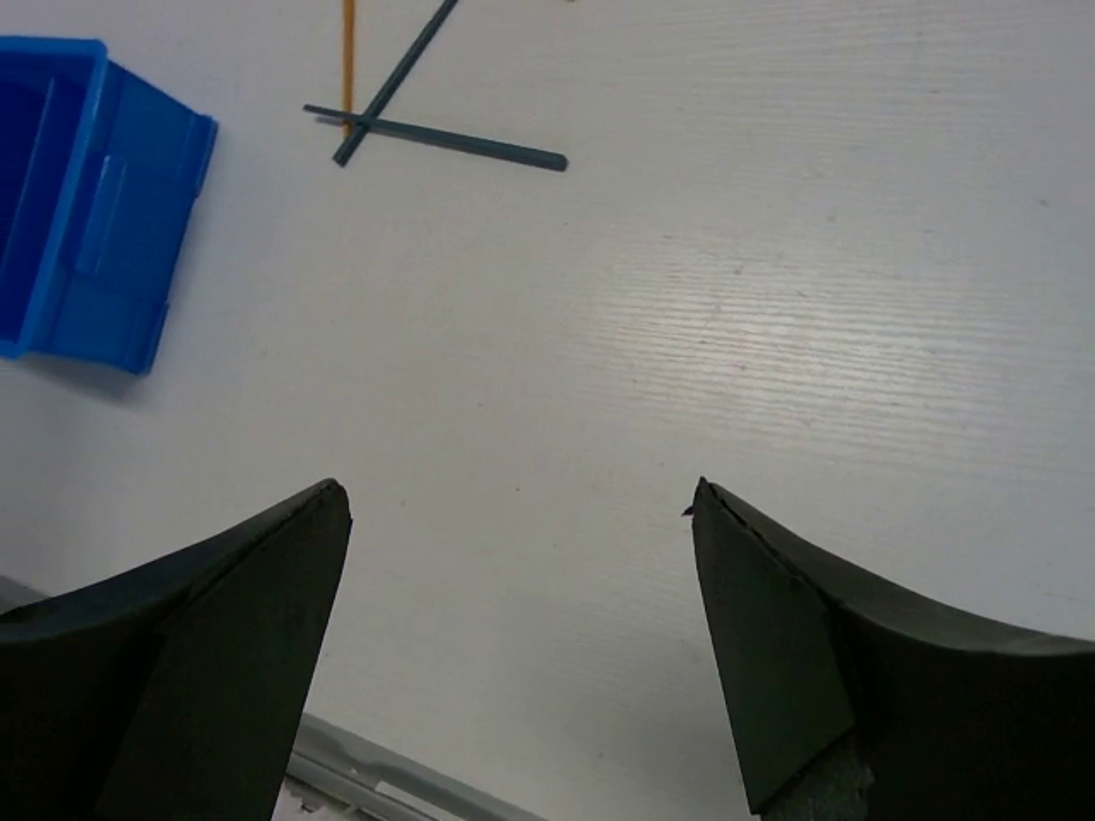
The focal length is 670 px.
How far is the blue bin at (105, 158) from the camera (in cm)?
41.1
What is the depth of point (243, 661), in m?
0.097
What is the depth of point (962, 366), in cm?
28.2
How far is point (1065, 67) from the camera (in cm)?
28.0
